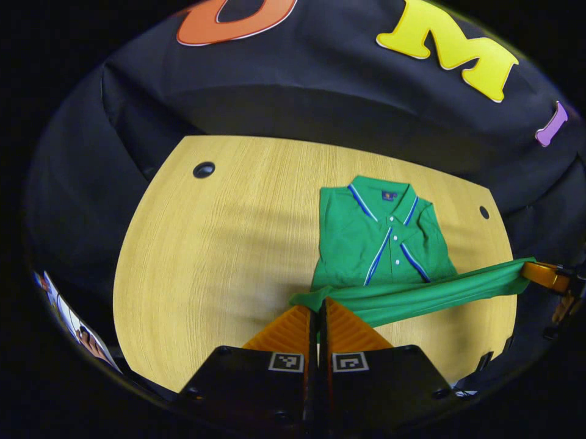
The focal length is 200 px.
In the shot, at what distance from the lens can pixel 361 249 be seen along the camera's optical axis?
1.160 feet

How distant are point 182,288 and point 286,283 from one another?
0.657 ft

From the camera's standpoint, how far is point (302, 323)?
0.108 meters

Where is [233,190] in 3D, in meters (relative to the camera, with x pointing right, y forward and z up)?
(-0.133, 0.415, 0.072)

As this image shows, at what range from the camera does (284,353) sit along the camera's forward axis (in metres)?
0.070

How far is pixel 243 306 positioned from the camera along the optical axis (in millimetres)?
296

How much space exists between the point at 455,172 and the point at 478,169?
9.8 centimetres

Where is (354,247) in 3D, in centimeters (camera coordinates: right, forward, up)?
(11.6, 35.5, -6.0)

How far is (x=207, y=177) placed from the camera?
0.430 metres

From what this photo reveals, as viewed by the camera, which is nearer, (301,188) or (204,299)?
(204,299)

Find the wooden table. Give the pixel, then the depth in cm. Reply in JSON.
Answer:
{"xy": [220, 256], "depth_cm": 34.0}

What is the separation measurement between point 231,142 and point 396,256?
20.85 inches

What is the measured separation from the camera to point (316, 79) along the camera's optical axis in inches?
12.13

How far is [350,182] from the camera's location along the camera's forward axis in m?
0.446

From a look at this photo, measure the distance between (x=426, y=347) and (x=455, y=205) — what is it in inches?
17.82

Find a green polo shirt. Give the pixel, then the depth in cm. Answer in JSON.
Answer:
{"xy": [381, 237], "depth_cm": 36.6}

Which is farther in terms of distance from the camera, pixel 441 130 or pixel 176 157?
pixel 176 157

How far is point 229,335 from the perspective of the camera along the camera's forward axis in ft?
0.874
